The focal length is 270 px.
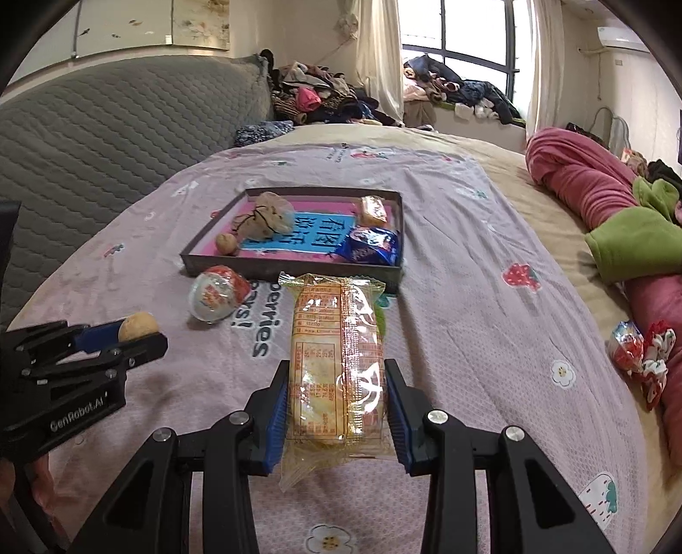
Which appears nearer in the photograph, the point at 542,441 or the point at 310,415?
the point at 310,415

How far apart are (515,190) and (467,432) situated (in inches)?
30.99

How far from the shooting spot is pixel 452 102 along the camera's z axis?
2.12 metres

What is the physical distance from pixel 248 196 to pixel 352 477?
1.669 ft

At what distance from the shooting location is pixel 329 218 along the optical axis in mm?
436

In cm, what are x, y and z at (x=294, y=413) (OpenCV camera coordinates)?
(-1.7, 4.9, 8.6)

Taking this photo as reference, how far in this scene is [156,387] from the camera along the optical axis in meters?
0.19

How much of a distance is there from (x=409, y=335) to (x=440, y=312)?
0.163 feet

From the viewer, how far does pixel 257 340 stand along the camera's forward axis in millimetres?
244

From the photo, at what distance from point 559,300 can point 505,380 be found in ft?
0.59

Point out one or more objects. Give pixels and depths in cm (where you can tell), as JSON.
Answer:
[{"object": "egg", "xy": [217, 297], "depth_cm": 24.9}, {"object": "clear-wrapped cracker pack", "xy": [336, 364]}, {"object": "tray", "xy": [295, 269]}]

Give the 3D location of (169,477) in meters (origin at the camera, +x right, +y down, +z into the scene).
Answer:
(-0.044, 0.050, 0.042)

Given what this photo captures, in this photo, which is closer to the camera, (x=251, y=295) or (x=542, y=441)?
(x=542, y=441)

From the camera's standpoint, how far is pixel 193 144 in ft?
2.92

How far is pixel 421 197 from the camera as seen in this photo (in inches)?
19.28

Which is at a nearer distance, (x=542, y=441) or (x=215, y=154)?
(x=542, y=441)

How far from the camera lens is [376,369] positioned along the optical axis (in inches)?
3.87

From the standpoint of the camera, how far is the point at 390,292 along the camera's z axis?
11.83 inches
